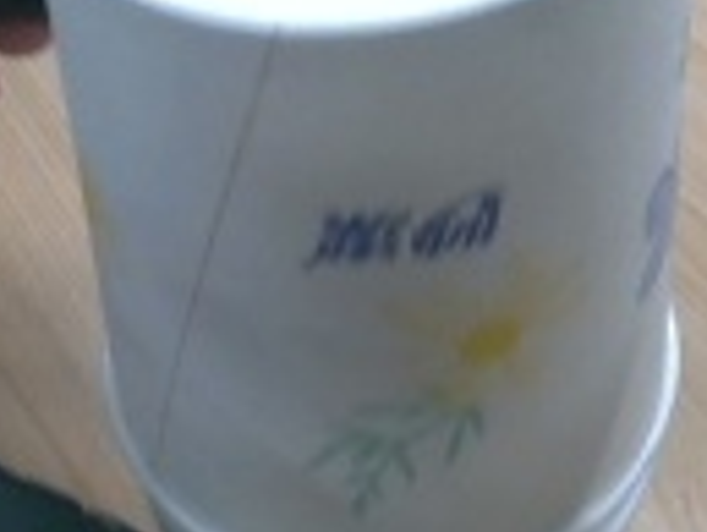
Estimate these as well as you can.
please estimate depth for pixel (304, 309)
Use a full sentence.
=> The depth at pixel (304, 309) is 0.11 m.
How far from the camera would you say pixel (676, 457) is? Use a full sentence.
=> Pixel (676, 457) has a depth from the camera of 0.26 m.
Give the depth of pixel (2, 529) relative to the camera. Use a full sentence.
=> The depth at pixel (2, 529) is 0.14 m.
